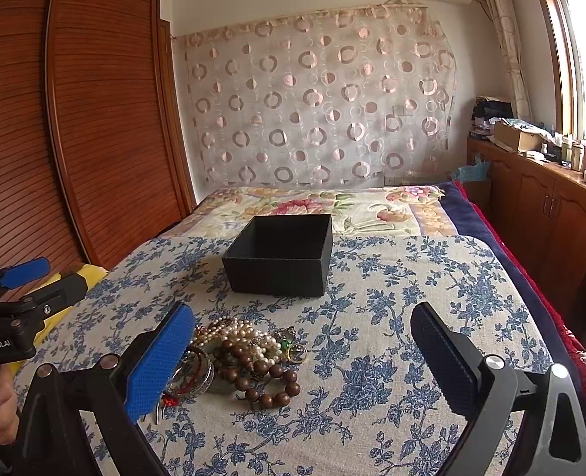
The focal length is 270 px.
Could you estimate how far the point at (273, 43) is from the camera?

172.8 cm.

How far apart are the point at (273, 43) and the point at (502, 224) in real space, point to point?

216.9 cm.

How far back from the lens is the point at (269, 415)?

19.5 cm.

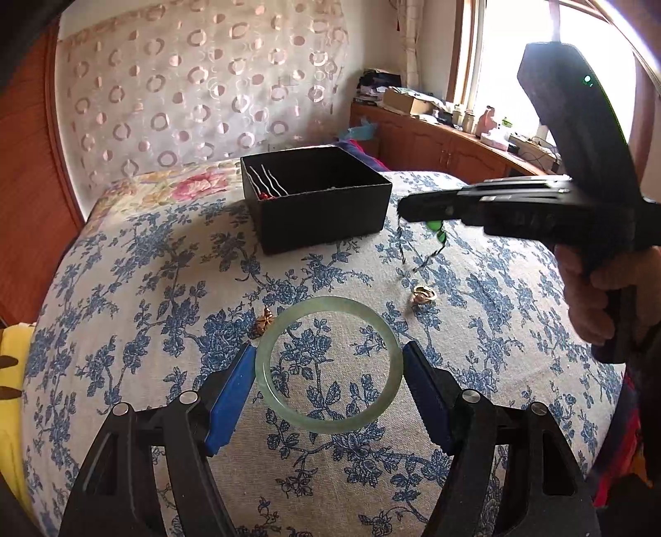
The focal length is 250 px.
Could you estimate how far the point at (301, 415) is from the camera?

10.4 cm.

How far apart are the point at (325, 383) and the point at (341, 303) in real space, point to point?

5.4 cm.

How far back from the lens is the point at (209, 119)?

147.0 cm.

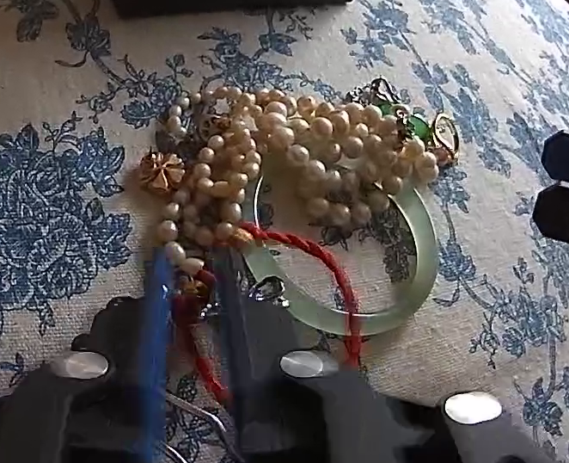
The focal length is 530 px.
Could you estimate how far the point at (428, 59) is from the camera?

25.1 cm.

How far apart are the point at (91, 89) and the point at (221, 136) in real space, point to point?

5.1 cm.

How far back from the lens is the point at (179, 161)?

16.4 cm.

